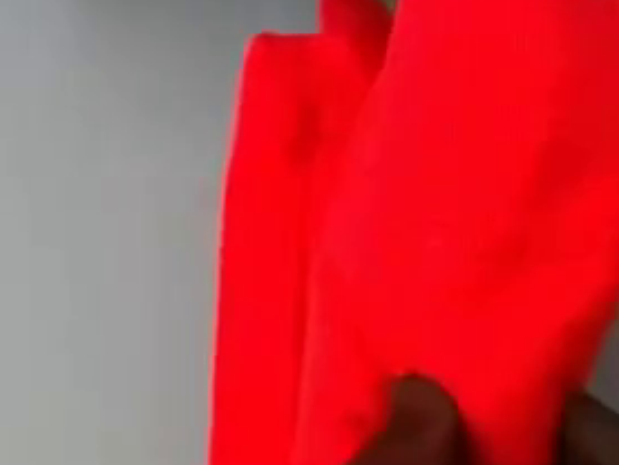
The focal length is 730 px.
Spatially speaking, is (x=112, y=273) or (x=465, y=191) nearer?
(x=465, y=191)

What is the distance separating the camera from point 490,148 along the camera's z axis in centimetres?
9.7

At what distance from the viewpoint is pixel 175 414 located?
139 millimetres

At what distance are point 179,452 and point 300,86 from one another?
0.07 metres

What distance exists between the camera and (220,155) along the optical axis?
5.70 inches

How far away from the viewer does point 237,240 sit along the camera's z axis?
131mm

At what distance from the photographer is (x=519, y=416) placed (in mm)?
88

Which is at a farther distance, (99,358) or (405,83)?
(99,358)

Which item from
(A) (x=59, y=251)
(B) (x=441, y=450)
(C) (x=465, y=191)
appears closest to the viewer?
(B) (x=441, y=450)

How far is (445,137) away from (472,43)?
13 mm

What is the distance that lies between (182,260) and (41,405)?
43 millimetres

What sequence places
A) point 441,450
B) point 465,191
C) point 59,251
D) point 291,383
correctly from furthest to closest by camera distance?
point 59,251
point 291,383
point 465,191
point 441,450

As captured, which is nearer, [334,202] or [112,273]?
[334,202]

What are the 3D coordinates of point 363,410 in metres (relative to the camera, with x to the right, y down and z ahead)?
(0.008, 0.026, 0.104)

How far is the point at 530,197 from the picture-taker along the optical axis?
0.09m

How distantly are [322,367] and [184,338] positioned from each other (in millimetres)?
40

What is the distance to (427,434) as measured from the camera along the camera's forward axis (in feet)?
0.27

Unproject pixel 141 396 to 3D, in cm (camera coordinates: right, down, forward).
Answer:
(-3.1, 3.2, 14.3)

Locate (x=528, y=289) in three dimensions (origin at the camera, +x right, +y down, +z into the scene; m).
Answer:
(0.029, 0.008, 0.093)

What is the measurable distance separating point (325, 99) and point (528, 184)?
0.154 feet

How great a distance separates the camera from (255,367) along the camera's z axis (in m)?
0.13

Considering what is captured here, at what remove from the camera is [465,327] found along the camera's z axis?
94 mm
